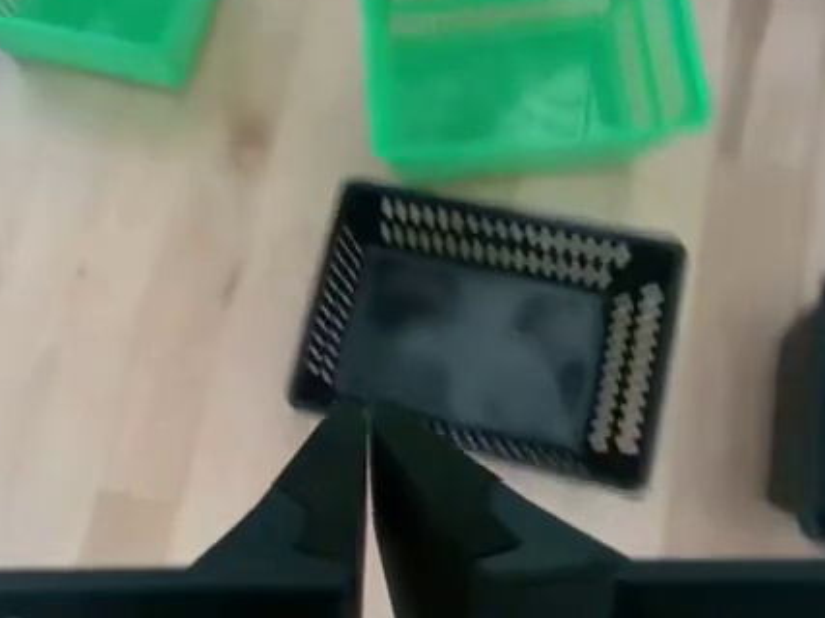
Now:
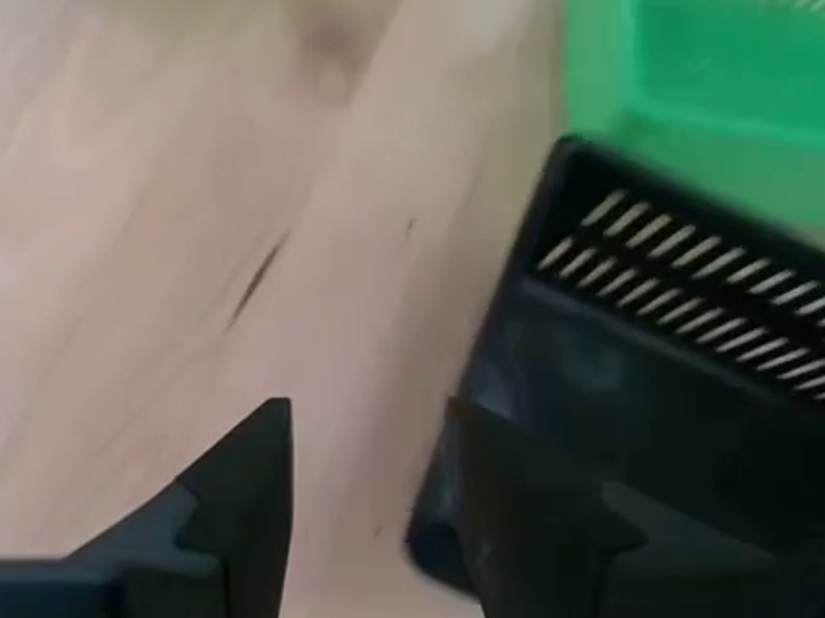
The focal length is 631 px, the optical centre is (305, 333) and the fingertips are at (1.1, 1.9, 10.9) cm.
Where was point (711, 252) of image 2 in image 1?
[458, 218]
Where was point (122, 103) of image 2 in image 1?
[142, 200]
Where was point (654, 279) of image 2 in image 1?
[437, 235]
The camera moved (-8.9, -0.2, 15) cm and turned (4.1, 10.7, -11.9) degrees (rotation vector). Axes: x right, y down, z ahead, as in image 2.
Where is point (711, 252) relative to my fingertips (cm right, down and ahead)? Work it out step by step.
In image 1: (458, 218)
Lens distortion: small
Corrected for the turn = (458, 218) rotated by (-4.1, -10.7, 11.9) degrees = (352, 287)
Shift in x = 352 - 711 = -359 px
Pixels from centre = 352 - 305 = 47 px
Depth = (focal length × move right - pixels from centre × move ahead) / shift = (631 × (-8.9) - 47 × 15) / (-359) = (-5615.9 - 705) / (-359) = -6320.9 / (-359) = 17.6 cm
Right of the camera ≈ 11.5 cm
Down from the camera ≈ -2.3 cm
Offset = (right, down, depth) - fingertips = (11.5, -2.3, 17.6) - (1.1, 1.9, 10.9) = (10.4, -4.2, 6.7) cm
Would the fingertips close on that exact spot? no
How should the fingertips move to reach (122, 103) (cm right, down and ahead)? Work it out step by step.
In image 1: (142, 200)
Lens distortion: small
Corrected for the turn = (142, 200) rotated by (-4.1, -10.7, 11.9) degrees = (42, 195)
Shift in y = 195 - 103 = 92 px
Pixels from centre = 195 - 333 = -138 px
Depth = (focal length × move down - pixels from centre × move ahead) / shift = (631 × (-0.2) - (-138) × 15) / 92 = (-126.2 - (-2070)) / 92 = 1943.8 / 92 = 21.1 cm
Right of the camera = (x - centre x) × depth / focal length = (122 - 305) × 21.1 / 631 = -6.1 cm
Down from the camera = (y - centre y) × depth / focal length = (103 - 333) × 21.1 / 631 = -7.7 cm
Offset = (right, down, depth) - fingertips = (-6.1, -7.7, 21.1) - (1.1, 1.9, 10.9) = (-7.2, -9.6, 10.2) cm
Would the fingertips close on that exact spot? no
